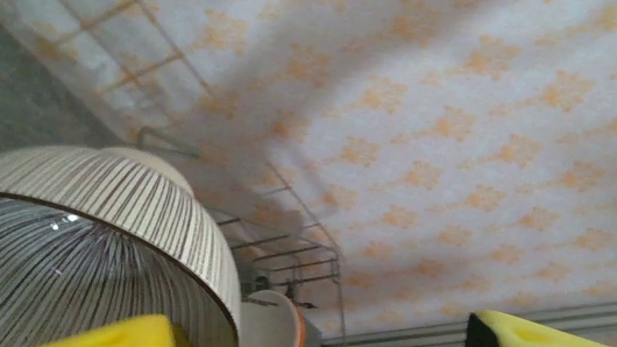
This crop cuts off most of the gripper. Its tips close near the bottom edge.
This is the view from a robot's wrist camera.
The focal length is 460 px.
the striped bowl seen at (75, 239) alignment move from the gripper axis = 10 cm left, then 4 cm down.
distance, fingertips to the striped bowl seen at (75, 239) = 14 cm.
